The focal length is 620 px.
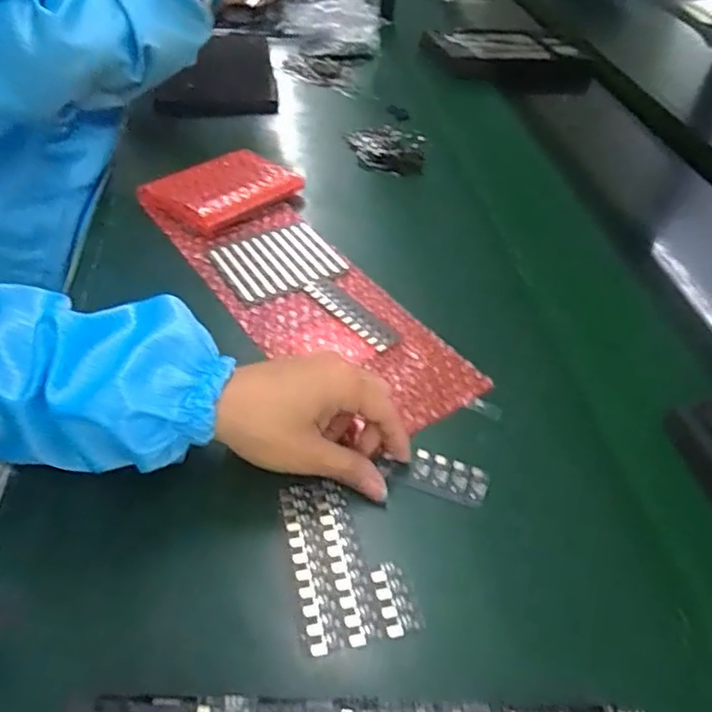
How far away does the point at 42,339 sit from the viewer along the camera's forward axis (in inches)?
12.97

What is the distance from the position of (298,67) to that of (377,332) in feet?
1.84

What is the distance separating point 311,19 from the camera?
89.7cm

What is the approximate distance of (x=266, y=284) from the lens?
51.1 centimetres

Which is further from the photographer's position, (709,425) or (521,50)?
(521,50)

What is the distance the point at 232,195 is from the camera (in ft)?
1.85

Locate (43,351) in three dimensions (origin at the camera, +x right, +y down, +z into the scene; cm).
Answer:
(-16.5, -0.2, 32.8)

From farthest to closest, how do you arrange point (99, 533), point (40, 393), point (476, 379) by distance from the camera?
point (476, 379)
point (99, 533)
point (40, 393)

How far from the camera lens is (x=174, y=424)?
0.33m

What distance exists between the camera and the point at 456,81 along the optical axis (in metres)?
0.92

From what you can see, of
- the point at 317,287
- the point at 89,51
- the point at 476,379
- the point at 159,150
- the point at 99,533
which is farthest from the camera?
the point at 159,150

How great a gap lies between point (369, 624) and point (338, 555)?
4.1cm

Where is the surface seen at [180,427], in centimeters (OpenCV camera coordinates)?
(-9.3, 3.8, 33.1)

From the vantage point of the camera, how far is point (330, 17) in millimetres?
899

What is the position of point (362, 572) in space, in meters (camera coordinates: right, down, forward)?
(0.004, 0.119, 0.340)

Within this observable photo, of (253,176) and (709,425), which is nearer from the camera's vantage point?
(709,425)

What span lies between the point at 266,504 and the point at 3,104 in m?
0.46

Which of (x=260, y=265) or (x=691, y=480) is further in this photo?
(x=260, y=265)

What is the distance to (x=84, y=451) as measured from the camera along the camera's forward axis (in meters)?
0.34

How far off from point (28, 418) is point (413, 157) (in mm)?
478

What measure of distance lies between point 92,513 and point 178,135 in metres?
0.53

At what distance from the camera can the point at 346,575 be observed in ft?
1.10

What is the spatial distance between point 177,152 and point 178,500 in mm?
516
